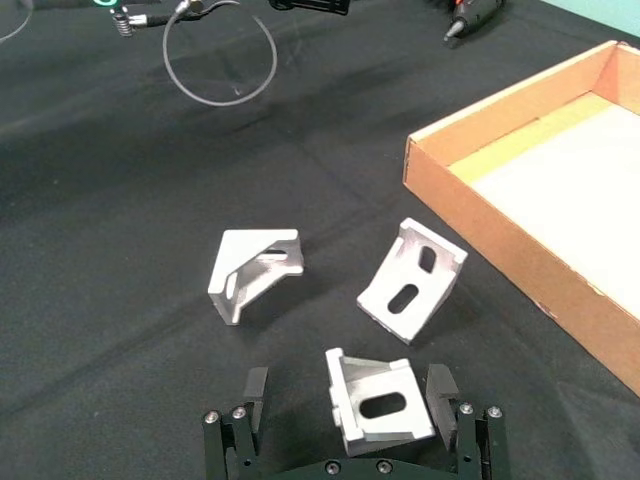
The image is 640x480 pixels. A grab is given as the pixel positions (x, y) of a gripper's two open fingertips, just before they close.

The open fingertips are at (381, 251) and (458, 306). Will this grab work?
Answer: Yes

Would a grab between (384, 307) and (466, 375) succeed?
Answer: No

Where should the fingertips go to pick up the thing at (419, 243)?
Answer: [[374, 251], [463, 309]]

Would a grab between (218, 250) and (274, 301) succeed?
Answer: Yes

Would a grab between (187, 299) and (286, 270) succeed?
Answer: No

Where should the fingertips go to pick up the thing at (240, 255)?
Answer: [[200, 287], [324, 258]]

